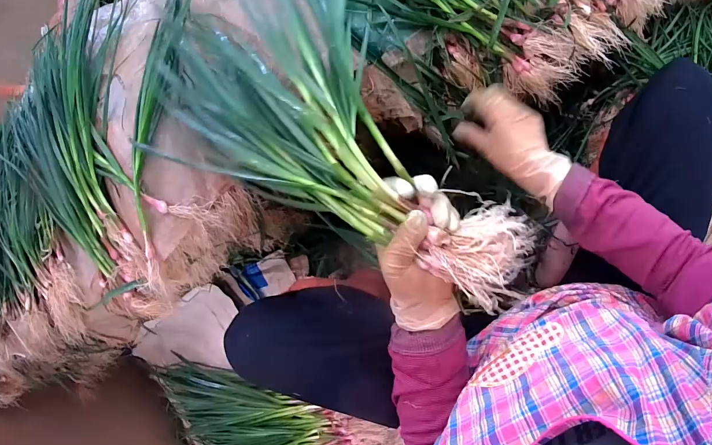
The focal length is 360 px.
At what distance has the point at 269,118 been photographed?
1.178 ft

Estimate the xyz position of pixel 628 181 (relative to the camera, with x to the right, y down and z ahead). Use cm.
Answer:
(35.5, -5.0, 36.6)

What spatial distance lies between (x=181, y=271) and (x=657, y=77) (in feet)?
2.56

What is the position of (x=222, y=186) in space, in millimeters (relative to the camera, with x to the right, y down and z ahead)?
(-200, -51, 503)

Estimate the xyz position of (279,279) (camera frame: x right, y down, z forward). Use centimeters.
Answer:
(-15.3, 11.3, 69.3)

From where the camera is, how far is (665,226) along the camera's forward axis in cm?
27.2

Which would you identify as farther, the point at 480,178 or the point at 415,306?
the point at 480,178

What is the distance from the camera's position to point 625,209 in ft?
1.00

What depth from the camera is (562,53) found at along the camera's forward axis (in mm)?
410

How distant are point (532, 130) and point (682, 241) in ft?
0.73

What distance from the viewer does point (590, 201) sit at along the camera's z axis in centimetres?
32.6

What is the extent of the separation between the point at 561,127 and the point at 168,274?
75.1 cm

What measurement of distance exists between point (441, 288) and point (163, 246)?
0.38m

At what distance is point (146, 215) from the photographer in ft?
1.50

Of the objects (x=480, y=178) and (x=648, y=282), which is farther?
(x=480, y=178)

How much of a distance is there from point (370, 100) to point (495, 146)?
190mm

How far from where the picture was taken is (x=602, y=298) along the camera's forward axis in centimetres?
32.5

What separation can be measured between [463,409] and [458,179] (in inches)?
17.36

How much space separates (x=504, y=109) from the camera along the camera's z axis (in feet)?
1.26

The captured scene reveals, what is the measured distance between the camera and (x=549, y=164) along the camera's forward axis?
14.16 inches
